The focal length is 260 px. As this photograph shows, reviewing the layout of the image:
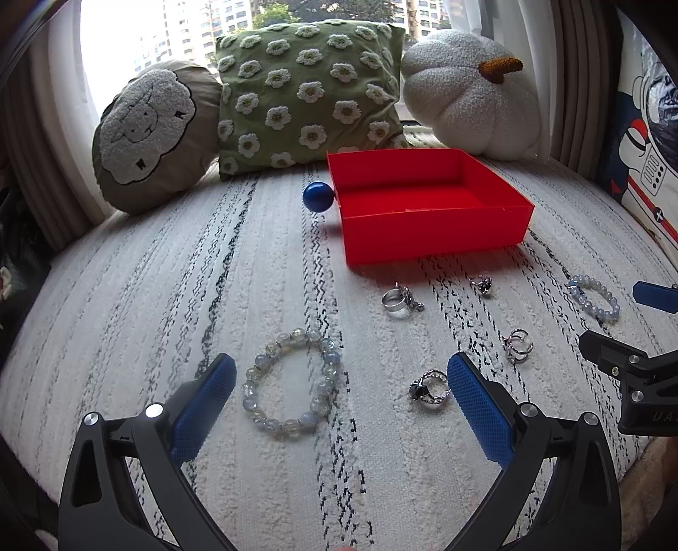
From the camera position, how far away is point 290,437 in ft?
0.443

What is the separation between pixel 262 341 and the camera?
0.188 metres

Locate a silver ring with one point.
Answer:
[430, 389]

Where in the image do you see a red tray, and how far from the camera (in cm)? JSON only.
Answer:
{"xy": [428, 243], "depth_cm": 22.2}

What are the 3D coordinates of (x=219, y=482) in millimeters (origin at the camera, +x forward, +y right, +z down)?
(112, -73, 123)

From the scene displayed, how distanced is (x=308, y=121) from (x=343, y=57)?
0.513ft

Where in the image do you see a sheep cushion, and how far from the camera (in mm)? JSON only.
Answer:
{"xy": [148, 135], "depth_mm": 337}

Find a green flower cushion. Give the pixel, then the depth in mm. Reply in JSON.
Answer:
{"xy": [305, 88], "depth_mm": 354}

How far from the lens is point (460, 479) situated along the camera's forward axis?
0.339 feet

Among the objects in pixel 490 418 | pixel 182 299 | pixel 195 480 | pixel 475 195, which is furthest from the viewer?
pixel 475 195

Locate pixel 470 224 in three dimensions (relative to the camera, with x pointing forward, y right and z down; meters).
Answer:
(0.208, 0.119, -0.051)

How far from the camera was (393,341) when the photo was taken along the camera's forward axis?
178 millimetres

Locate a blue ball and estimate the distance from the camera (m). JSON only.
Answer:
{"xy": [318, 195], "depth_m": 0.261}

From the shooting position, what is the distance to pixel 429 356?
16.5cm

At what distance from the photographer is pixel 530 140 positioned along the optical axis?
14.93 inches

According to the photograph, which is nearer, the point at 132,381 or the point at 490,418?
the point at 490,418

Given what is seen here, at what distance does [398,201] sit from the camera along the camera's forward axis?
31.0cm

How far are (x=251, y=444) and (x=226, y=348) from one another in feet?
0.259

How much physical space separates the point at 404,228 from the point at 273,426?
0.578ft

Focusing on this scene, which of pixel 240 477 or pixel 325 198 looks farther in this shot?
pixel 325 198

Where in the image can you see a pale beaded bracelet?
[292,377]

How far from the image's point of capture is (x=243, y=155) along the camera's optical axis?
41.1 cm

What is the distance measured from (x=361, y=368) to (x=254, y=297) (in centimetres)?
11.3
